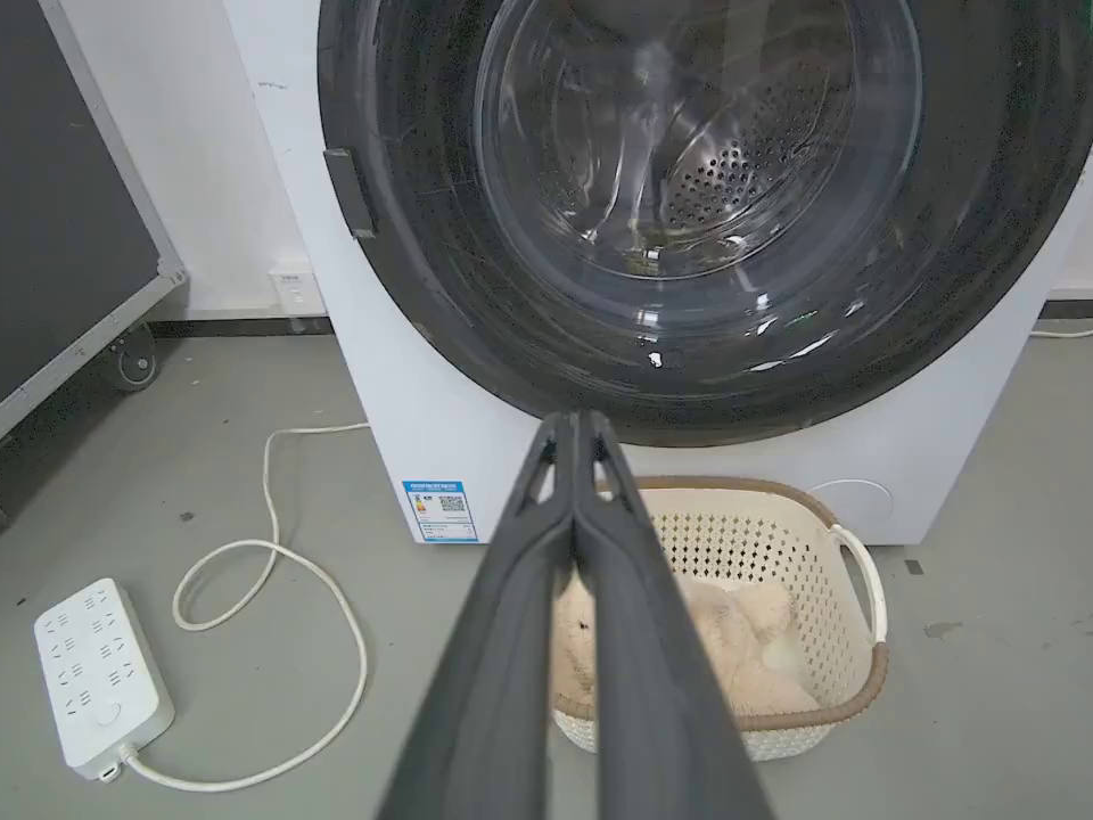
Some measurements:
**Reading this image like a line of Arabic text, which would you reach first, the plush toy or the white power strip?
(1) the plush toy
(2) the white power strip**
1

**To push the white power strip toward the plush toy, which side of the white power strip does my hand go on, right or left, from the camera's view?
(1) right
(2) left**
2

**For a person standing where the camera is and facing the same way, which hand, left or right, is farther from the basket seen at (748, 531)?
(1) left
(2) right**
1

